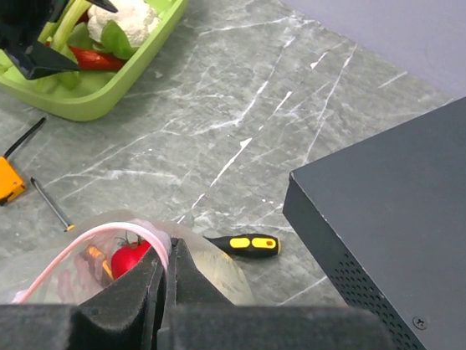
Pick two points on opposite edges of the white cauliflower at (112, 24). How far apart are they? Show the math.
True size: about 10.1 cm
Opposite edges: (87, 24), (157, 24)
Size in the image = 157 - 87 = 70 px
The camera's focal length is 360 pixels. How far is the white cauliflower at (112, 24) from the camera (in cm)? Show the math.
Distance = focal length * true size / size in the image = 360 * 10.1 / 70 = 51.9 cm
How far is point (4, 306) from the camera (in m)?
0.03
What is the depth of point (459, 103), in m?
0.23
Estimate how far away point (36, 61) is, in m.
0.42
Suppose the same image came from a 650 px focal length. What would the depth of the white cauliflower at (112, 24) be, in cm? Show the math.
Distance = focal length * true size / size in the image = 650 * 10.1 / 70 = 93.8 cm
